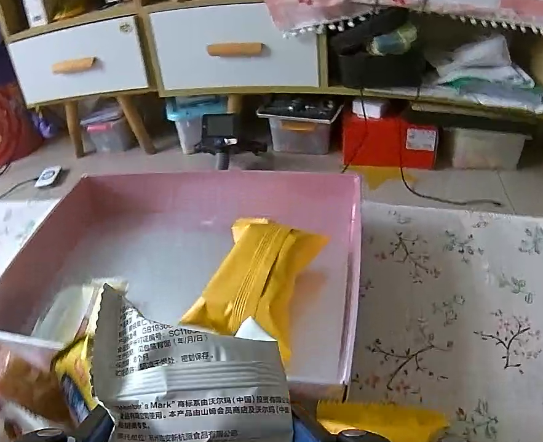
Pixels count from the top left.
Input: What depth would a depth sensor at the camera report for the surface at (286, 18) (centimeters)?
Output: 89.3 cm
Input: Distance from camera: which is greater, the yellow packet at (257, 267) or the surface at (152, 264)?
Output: The surface at (152, 264)
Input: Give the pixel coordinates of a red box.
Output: (385, 140)
